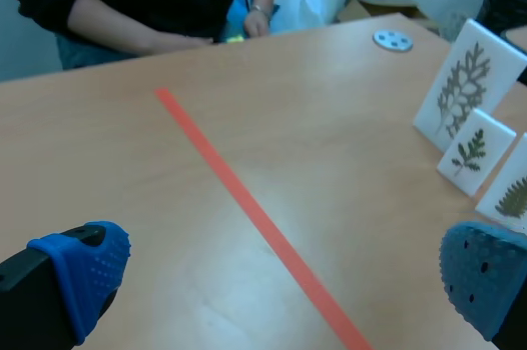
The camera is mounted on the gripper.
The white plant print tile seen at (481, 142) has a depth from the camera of 0.443 m.
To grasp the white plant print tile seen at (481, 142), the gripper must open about 0.054 m.
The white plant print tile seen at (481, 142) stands 0.085 m high.
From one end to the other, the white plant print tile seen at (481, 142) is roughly 0.090 m.
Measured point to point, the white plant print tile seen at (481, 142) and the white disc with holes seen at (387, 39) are 0.387 m apart.
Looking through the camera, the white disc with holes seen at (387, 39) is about 0.736 m away.
